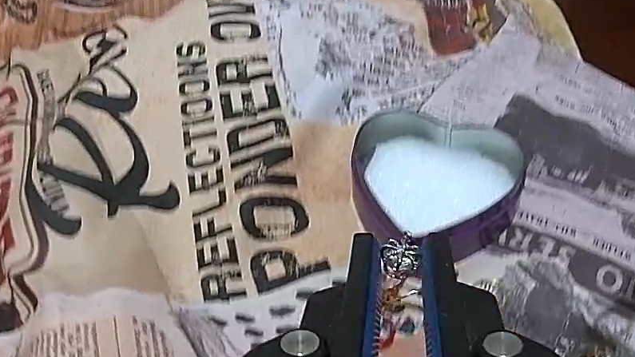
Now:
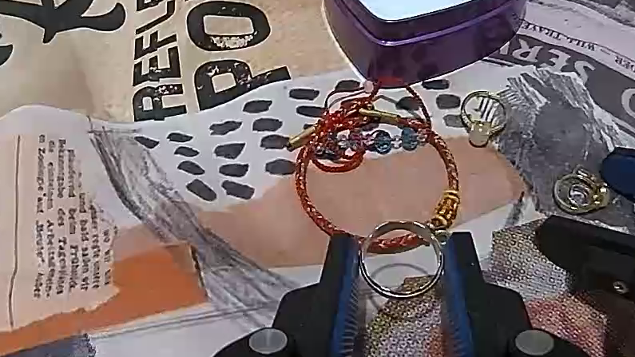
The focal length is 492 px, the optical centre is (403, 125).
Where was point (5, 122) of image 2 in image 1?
[97, 302]
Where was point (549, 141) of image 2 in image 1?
[537, 317]
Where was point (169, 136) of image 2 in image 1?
[236, 316]
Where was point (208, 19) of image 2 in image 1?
[256, 210]
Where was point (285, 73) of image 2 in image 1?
[326, 264]
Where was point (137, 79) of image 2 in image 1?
[201, 264]
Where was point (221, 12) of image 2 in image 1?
[267, 203]
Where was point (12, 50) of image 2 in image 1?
[81, 224]
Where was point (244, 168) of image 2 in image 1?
hidden
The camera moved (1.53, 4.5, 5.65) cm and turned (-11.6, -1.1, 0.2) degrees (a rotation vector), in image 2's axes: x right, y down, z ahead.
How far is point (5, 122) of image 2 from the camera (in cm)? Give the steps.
Match in image 1: (97, 302)
Lens distortion: too large to triangulate
Estimated depth ~ 14.4 cm
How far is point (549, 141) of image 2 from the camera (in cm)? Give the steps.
Match in image 1: (537, 317)
Lens distortion: too large to triangulate
Estimated depth ~ 19.4 cm
